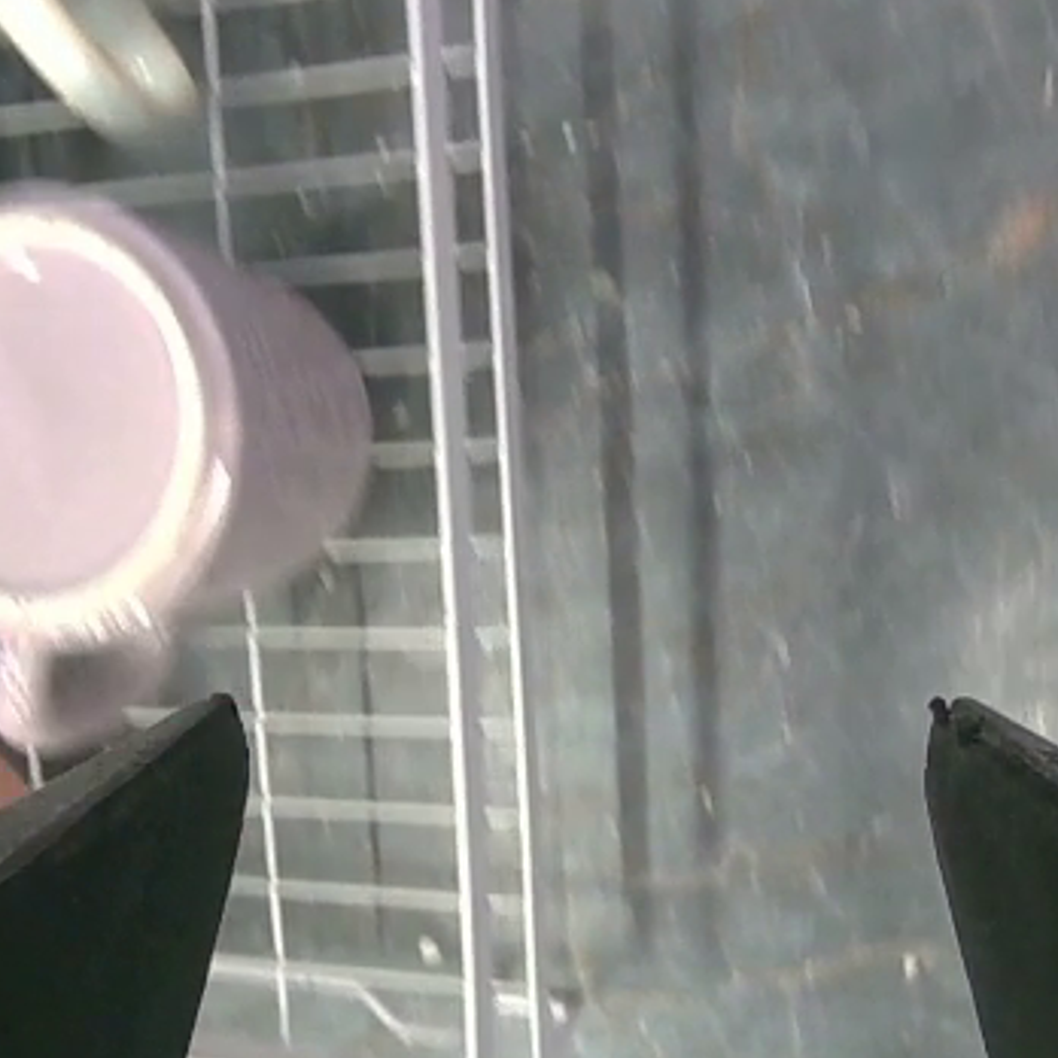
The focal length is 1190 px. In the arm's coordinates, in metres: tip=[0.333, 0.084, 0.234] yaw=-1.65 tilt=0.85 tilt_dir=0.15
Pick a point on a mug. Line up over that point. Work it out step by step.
Mug: at (120, 427)
Going straight down, the gripper lands at: (769, 616)
Offset right in the image ≈ -0.127 m
Offset up in the image ≈ 0.049 m
Image right, in the arm's axes = (cos(yaw), sin(yaw)) = (cos(-1.65), sin(-1.65)) = (-0.079, -0.997)
Image up, in the arm's axes = (-sin(yaw), cos(yaw)) = (0.997, -0.079)
Move = offset right × image right + offset up × image up = -0.127 × (-0.079, -0.997) + 0.049 × (0.997, -0.079) = (0.059, 0.123) m
Goal = tip + move = (0.333, 0.084) + (0.059, 0.123) = (0.392, 0.207) m
Length of the move = √(0.059² + 0.123²) = 0.136 m
Already lined up (within 0.02 m)? 0.136 ≥ 0.02, so no
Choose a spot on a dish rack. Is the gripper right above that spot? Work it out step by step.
Dish rack: at (375, 1026)
Going straight down, the gripper lands at: (769, 616)
Offset right in the image ≈ -0.135 m
Offset up in the image ≈ -0.146 m
Image right, in the arm's axes = (cos(yaw), sin(yaw)) = (cos(-1.65), sin(-1.65)) = (-0.079, -0.997)
Image up, in the arm's axes = (-sin(yaw), cos(yaw)) = (0.997, -0.079)
Move = offset right × image right + offset up × image up = -0.135 × (-0.079, -0.997) + (-0.146) × (0.997, -0.079) = (-0.135, 0.146) m
Goal = tip + move = (0.333, 0.084) + (-0.135, 0.146) = (0.198, 0.230) m
Length of the move = √((-0.135)² + 0.146²) = 0.199 m
Lined up (within 0.02 m)? 0.199 ≥ 0.02, so no
